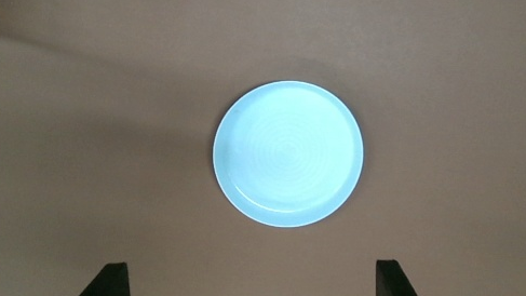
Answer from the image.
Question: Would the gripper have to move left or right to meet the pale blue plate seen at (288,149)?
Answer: Right

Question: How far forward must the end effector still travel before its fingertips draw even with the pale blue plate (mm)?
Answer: 357 mm

